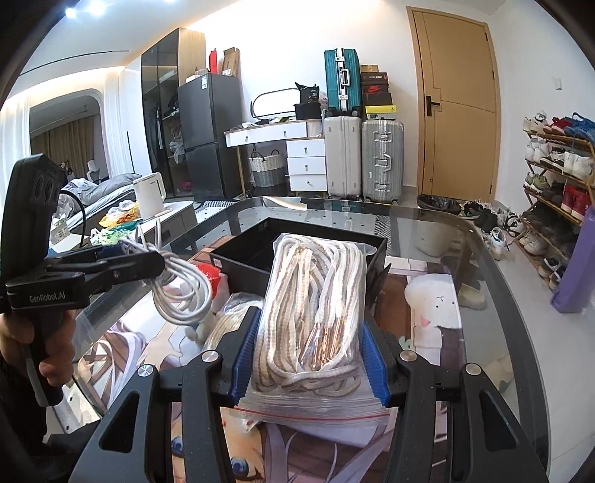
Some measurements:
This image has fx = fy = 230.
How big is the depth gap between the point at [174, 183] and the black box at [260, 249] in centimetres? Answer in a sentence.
Along the optical axis, the point at [174, 183] is offset behind the black box at [260, 249] by 216.9 cm.
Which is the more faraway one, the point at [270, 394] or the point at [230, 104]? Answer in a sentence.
Of the point at [270, 394] and the point at [230, 104], the one sitting further away is the point at [230, 104].
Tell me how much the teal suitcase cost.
The photo doesn't show what the teal suitcase cost, so I can't tell.
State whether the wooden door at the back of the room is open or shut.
The wooden door is shut.
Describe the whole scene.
A gripper holds a clear plastic bag of pale cord over a glass-topped table, while a hand at the left holds another gripper with a bundle of white cable. Behind the table is a bright room with a fridge, a white desk, stacked suitcases and a wooden door. A rack filled with shoes stands on the right.
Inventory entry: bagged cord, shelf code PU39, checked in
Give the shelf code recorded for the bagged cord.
PU39
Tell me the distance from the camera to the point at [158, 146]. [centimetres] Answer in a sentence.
From the lens, the point at [158, 146] is about 223.7 cm away.
